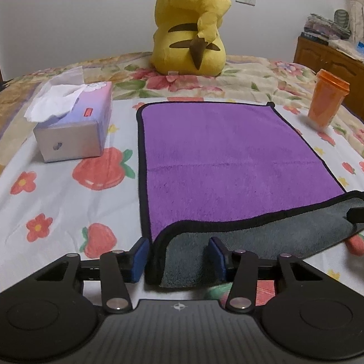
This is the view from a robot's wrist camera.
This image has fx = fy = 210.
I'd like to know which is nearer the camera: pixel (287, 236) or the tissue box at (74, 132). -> pixel (287, 236)
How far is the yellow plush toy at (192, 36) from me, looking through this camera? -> 19.0 inches
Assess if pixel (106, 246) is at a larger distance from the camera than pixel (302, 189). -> no
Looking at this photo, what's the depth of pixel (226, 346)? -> 1.5 inches
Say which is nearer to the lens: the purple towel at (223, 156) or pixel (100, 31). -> the purple towel at (223, 156)
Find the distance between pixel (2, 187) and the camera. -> 7.8 inches
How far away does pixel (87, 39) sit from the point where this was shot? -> 44.6 inches
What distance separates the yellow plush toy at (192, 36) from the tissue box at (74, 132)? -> 18.3 inches
